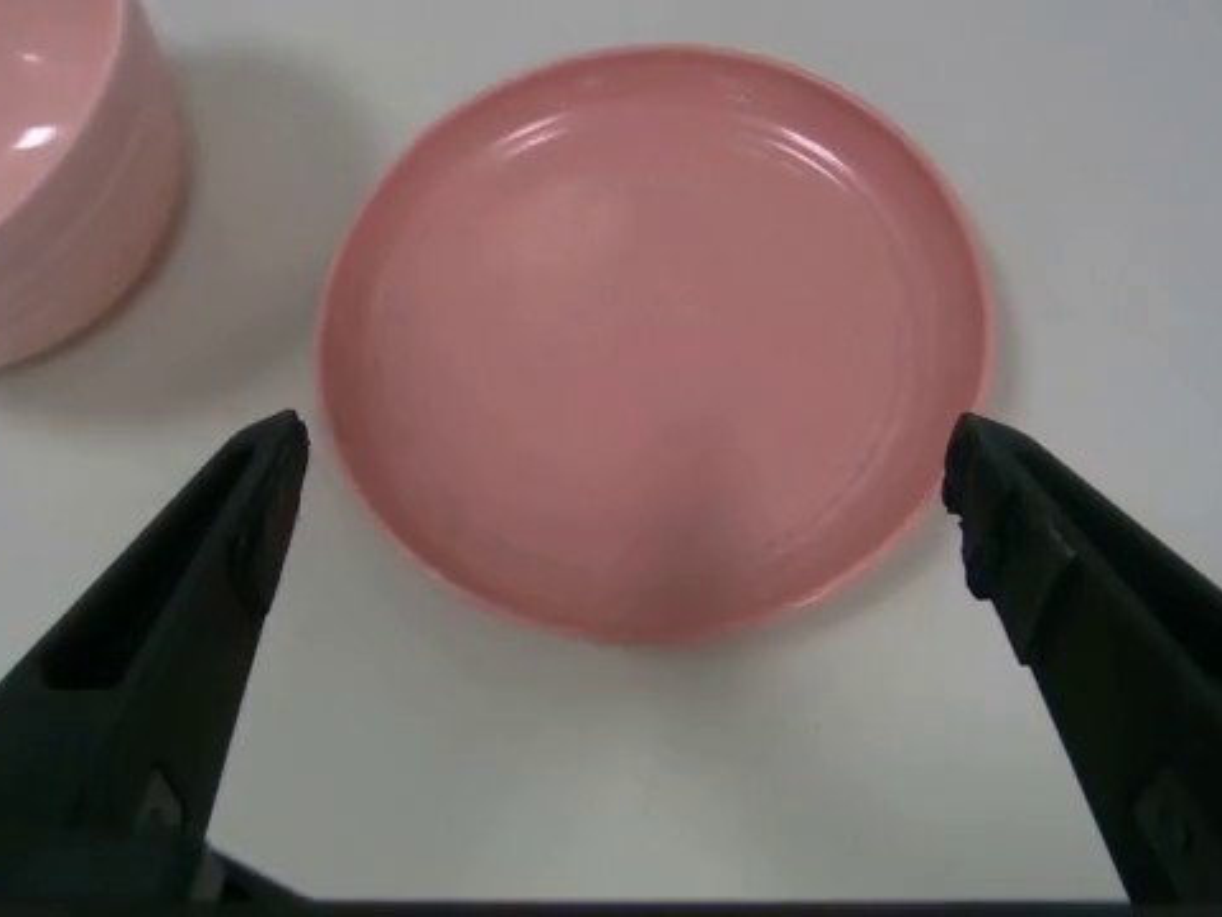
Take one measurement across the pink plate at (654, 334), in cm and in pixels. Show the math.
True size ≈ 16.9 cm
Edges: (521, 617), (782, 67)
Size in pixels = sqrt((782 - 521)^2 + (617 - 67)^2) = 609 px
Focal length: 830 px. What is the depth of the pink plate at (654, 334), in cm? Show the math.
Depth = focal length * true size / size in pixels = 830 * 16.9 / 609 = 23.0 cm
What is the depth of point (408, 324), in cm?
24.1
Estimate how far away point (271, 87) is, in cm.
28.4
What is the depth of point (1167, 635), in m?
0.080
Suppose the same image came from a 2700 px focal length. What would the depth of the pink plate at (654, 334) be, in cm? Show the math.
Depth = focal length * true size / size in pixels = 2700 * 16.9 / 609 = 74.9 cm
